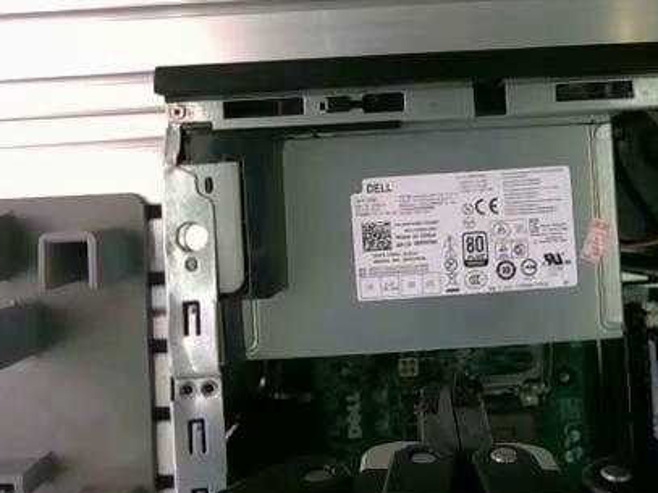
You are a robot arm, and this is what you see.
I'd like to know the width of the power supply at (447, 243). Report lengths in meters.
Approximately 0.076 meters.

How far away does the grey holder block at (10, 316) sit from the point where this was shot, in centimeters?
Approximately 34.7 centimeters.

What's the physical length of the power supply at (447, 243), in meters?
Approximately 0.108 meters.

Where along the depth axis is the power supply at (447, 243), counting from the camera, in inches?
Approximately 8.8 inches.

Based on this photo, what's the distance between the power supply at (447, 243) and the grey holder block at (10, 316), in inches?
Approximately 10.6 inches.

